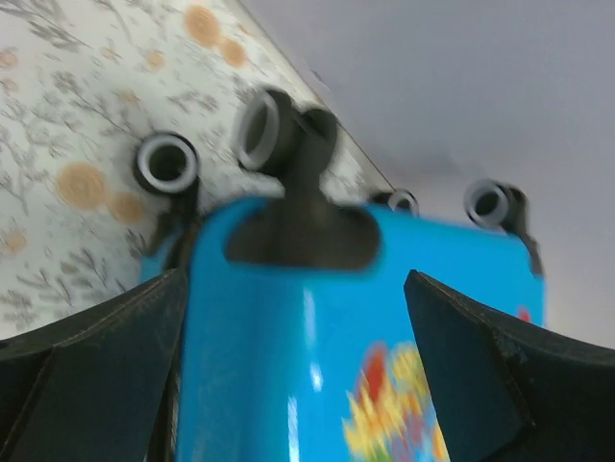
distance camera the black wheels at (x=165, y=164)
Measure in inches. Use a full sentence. From the lens, the black wheels at (x=165, y=164) is about 13 inches away.
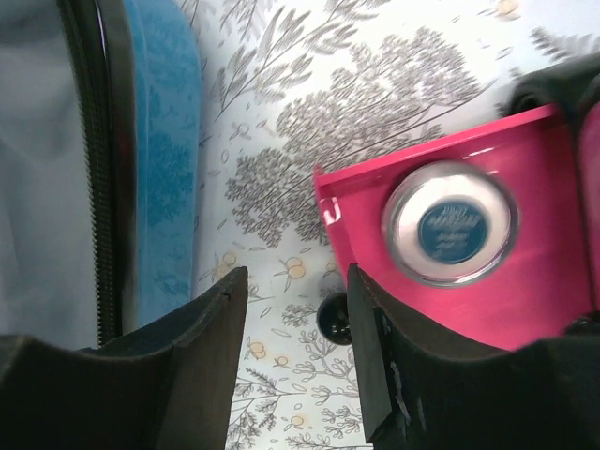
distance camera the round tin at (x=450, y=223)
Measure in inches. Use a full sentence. From the lens, the round tin at (x=450, y=223) is about 7 inches away.
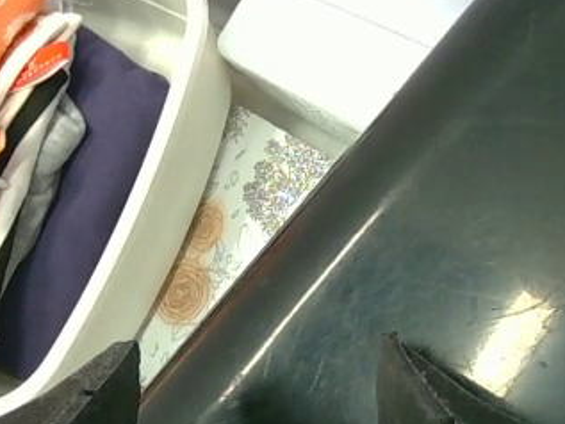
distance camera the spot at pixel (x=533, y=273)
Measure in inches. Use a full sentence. From the lens, the spot at pixel (x=533, y=273) is about 6 inches away.
